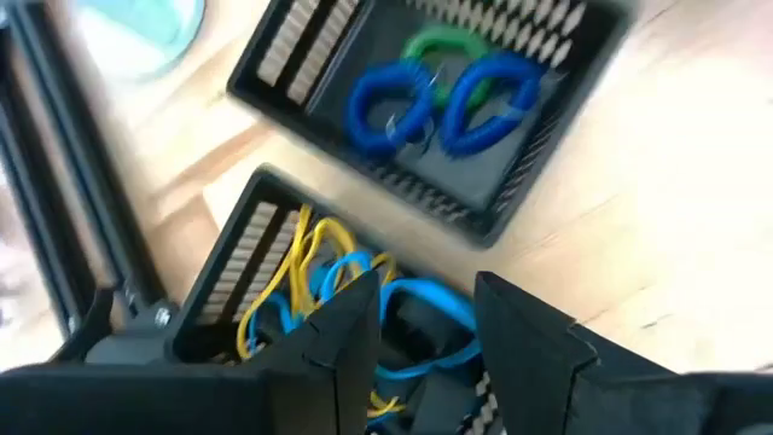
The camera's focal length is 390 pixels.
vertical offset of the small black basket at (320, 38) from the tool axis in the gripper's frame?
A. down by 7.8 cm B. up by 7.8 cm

B. up by 7.8 cm

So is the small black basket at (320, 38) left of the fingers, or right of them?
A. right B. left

B. left

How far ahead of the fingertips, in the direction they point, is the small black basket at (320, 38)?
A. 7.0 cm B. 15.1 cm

B. 15.1 cm

